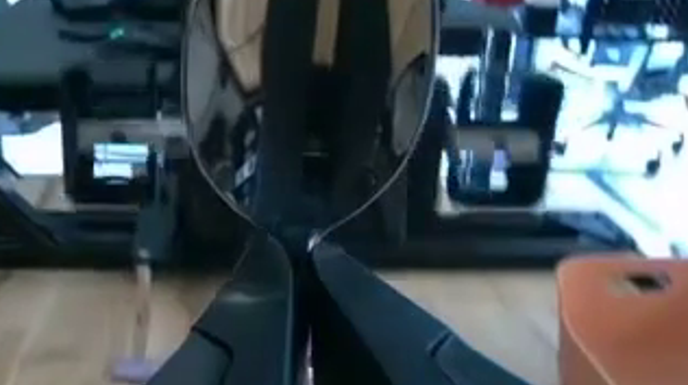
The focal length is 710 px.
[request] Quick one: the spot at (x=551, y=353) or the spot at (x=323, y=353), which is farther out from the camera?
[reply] It's the spot at (x=551, y=353).
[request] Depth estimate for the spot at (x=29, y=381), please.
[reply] Somewhere near 44.3 centimetres.
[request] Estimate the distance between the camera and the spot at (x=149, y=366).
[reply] It's roughly 46.8 centimetres from the lens.
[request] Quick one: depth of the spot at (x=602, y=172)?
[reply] 338.5 centimetres, roughly.
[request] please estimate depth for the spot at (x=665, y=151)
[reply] 352.7 centimetres or so.
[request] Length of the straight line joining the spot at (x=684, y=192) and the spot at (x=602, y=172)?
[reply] Around 33.4 centimetres.
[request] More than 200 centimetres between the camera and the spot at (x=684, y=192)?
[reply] yes
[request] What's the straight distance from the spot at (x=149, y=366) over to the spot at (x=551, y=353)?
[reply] approx 28.7 centimetres
